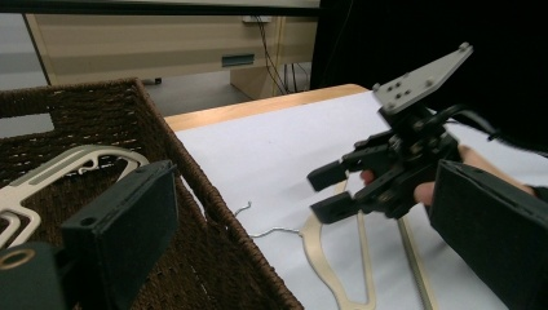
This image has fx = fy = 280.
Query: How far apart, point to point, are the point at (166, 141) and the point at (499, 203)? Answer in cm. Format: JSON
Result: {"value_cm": 22.7}
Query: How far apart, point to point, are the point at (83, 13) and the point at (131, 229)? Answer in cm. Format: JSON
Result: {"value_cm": 106.7}
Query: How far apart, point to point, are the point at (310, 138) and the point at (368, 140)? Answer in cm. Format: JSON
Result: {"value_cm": 19.6}
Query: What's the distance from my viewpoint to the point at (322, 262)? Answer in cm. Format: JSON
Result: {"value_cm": 28.3}
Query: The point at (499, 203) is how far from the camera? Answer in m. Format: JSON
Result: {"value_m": 0.067}
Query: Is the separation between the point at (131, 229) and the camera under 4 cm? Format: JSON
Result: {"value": false}
